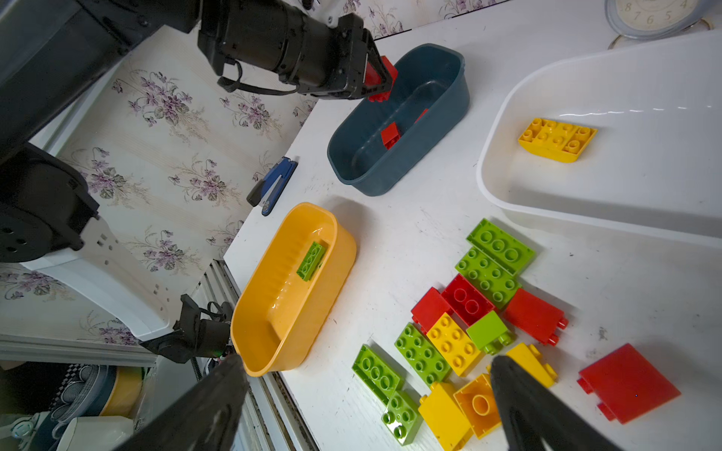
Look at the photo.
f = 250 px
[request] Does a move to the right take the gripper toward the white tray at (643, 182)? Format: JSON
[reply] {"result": true}
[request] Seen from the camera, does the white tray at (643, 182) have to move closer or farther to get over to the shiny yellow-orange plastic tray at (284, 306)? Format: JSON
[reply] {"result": "farther"}
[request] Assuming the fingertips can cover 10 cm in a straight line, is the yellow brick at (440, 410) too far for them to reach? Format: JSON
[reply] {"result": true}
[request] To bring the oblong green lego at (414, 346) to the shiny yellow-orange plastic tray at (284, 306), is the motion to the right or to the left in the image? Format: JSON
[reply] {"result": "left"}
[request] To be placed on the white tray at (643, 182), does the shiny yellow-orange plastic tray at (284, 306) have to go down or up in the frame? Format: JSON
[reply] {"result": "up"}
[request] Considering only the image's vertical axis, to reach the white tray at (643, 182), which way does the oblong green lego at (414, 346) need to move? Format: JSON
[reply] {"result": "up"}
